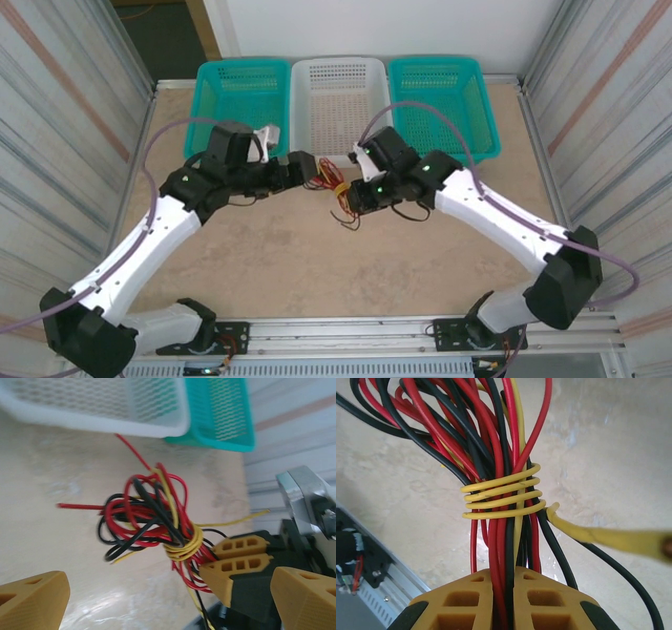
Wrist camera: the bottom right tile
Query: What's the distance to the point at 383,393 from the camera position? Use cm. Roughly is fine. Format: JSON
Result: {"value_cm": 8}
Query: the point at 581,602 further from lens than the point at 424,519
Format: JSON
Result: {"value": false}
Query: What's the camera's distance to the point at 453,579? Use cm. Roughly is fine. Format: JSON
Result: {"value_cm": 32}
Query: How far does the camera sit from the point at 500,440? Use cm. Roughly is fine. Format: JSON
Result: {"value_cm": 8}
